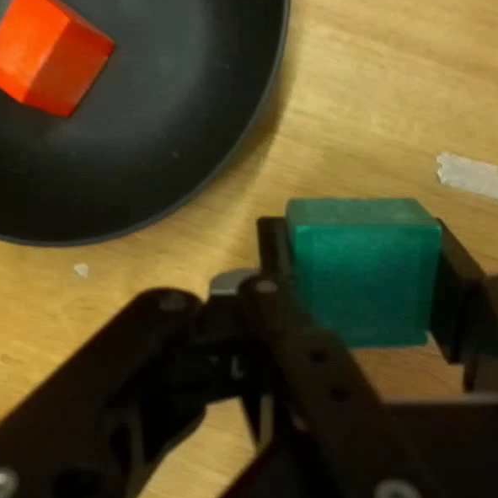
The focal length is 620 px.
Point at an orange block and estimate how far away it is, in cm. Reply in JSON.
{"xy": [40, 48], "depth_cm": 23.4}
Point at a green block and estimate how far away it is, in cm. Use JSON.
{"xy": [363, 281], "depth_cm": 15.0}
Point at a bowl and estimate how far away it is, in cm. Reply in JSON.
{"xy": [158, 120], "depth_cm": 26.8}
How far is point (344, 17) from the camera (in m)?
0.26
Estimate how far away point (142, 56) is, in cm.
26.8
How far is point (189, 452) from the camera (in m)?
0.29
